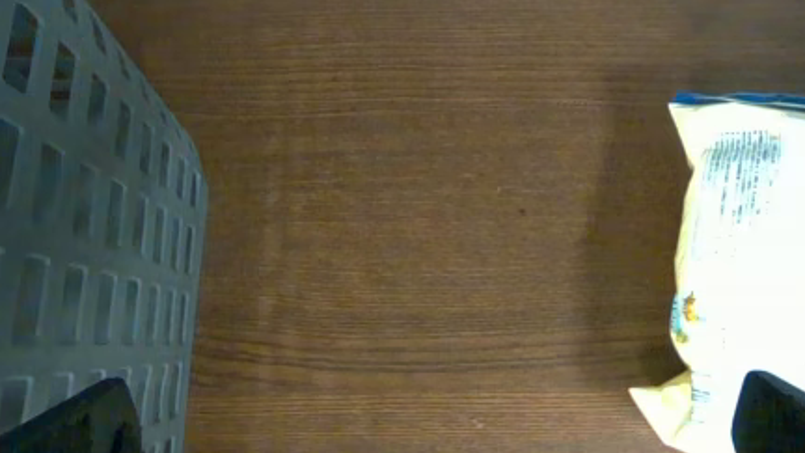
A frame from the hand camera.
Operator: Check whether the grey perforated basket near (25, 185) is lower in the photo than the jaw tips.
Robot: no
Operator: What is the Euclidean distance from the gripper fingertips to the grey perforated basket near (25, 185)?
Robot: ~15.8 cm
